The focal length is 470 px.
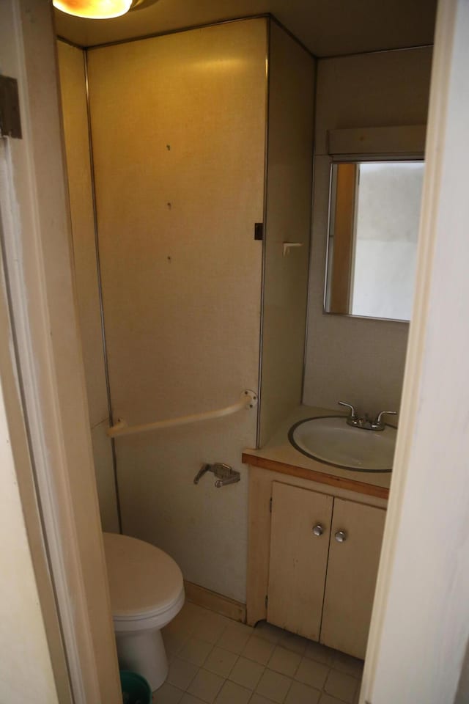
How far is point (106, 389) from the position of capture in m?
2.05

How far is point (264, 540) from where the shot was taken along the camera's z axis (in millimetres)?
1875

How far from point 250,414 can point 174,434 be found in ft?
1.26

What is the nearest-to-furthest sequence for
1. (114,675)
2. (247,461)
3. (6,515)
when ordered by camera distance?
(6,515) → (114,675) → (247,461)

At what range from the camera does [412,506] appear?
1.86 ft

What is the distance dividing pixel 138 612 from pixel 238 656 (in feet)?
1.91

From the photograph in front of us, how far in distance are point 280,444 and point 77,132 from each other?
138cm

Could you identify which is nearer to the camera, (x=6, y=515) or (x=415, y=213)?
(x=6, y=515)

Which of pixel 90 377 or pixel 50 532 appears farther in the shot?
pixel 90 377

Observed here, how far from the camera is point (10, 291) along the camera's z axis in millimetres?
753

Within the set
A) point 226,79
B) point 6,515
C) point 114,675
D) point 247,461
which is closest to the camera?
point 6,515

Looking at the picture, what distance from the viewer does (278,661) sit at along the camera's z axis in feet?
6.21

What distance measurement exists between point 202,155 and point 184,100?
0.18 meters

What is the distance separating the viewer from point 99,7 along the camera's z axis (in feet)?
3.97

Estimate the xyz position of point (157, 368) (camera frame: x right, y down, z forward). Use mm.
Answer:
(-315, 67, 1926)

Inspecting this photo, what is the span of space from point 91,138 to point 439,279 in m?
1.65

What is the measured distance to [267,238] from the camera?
1603 mm

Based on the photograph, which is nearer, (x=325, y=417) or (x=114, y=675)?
(x=114, y=675)

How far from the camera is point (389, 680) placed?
0.64 metres

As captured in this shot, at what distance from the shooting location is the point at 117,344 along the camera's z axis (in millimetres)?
1984

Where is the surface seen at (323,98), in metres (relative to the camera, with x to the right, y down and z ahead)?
(0.34, -0.98, 1.83)

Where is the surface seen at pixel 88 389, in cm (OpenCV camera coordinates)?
(-60, 15, 193)

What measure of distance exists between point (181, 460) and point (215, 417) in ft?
1.15
